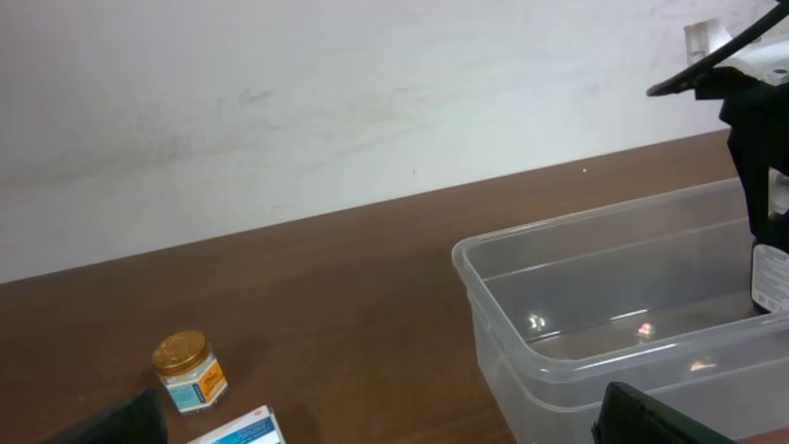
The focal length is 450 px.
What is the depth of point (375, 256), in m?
0.50
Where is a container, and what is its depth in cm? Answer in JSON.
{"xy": [610, 285], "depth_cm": 33.7}
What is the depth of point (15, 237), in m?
0.56
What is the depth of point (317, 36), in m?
0.52
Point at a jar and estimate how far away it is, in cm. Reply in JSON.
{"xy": [185, 364], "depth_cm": 31.3}
